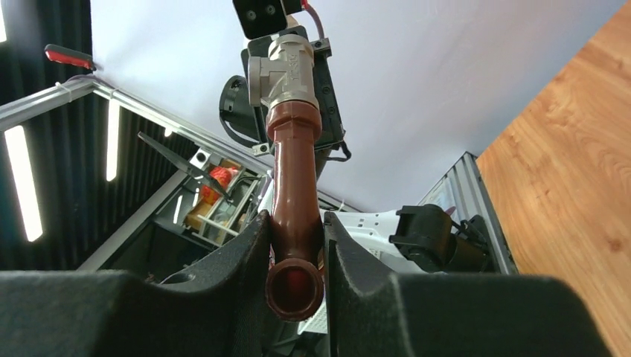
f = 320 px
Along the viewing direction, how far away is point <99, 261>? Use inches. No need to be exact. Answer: 152 in
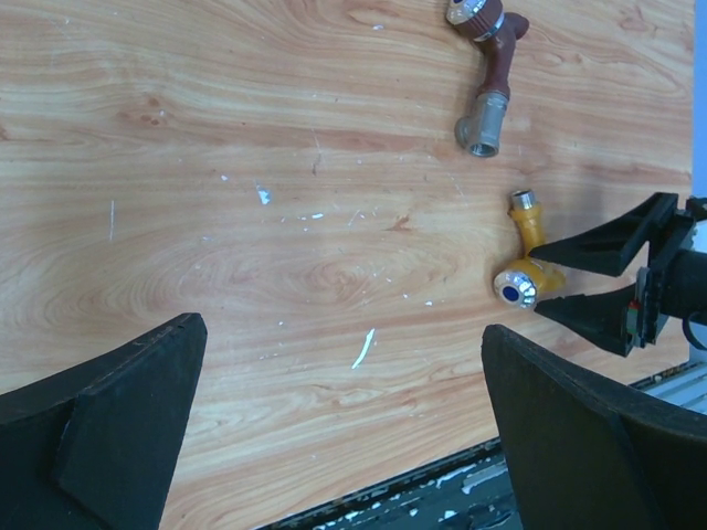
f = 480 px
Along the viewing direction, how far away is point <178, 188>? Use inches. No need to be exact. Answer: 11 in
